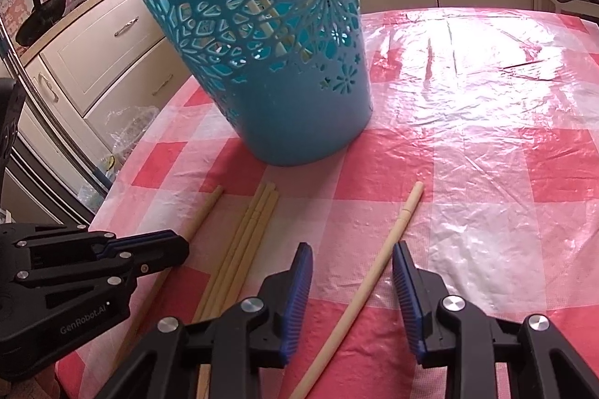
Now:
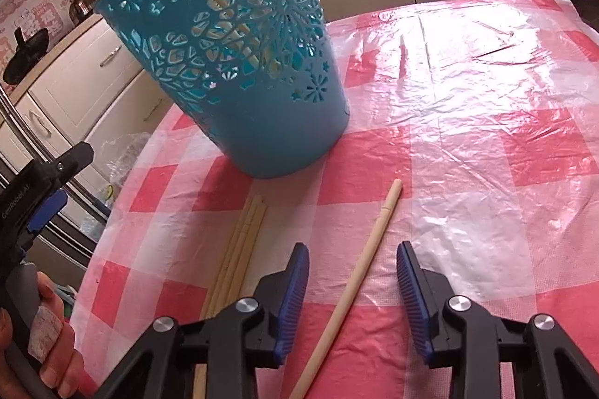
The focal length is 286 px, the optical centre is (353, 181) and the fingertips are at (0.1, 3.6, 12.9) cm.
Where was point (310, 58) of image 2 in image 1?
[344, 47]
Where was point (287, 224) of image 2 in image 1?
[300, 216]
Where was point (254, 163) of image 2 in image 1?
[270, 149]
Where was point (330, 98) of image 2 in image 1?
[357, 92]
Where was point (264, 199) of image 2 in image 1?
[277, 188]
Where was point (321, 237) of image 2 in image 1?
[336, 232]
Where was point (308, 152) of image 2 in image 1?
[328, 143]
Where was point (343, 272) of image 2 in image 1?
[357, 271]
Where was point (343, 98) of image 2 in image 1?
[369, 92]
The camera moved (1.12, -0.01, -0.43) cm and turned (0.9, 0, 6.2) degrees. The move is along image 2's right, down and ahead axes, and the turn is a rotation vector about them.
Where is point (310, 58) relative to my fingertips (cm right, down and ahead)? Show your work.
In image 1: (344, 47)
Lens distortion: small
Without the rotation = (344, 47) rotated by (-0.9, 0, -6.2) degrees = (330, 54)
Shift in x = 330 - 310 = 20 px
Pixels from centre = 330 - 353 = -23 px
Depth = (focal length × move right - pixels from centre × move ahead) / shift = (286 × 1.12 - (-23) × (-0.43)) / 20 = (320.32 - 9.89) / 20 = 310.43 / 20 = 15.5 cm
Right of the camera ≈ -2.5 cm
Down from the camera ≈ -7.2 cm
From the fingertips = (right, down, depth) - fingertips = (-2.5, -7.2, 15.5) - (0.1, 3.6, 12.9) = (-2.6, -10.8, 2.6) cm
If I closed now, would that point be between the fingertips? no
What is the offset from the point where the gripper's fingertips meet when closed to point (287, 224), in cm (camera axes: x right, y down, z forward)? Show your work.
In image 1: (300, 216)
Lens distortion: too large to triangulate
Depth by eye ≈ 16.2 cm
Right of the camera = (x - centre x) × depth / focal length = (287 - 353) × 16.2 / 286 = -3.7 cm
Down from the camera = (y - centre y) × depth / focal length = (224 - 181) × 16.2 / 286 = 2.4 cm
From the fingertips = (right, down, depth) - fingertips = (-3.7, 2.4, 16.2) - (0.1, 3.6, 12.9) = (-3.8, -1.2, 3.3) cm
If I closed now, would that point be between the fingertips? no
